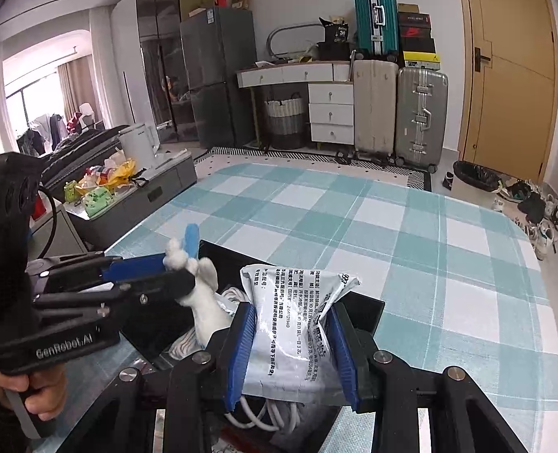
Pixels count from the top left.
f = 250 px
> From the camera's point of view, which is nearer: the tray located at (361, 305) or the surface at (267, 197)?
tray located at (361, 305)
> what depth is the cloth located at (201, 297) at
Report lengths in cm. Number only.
16.6
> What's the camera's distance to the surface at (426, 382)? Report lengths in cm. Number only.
6.0
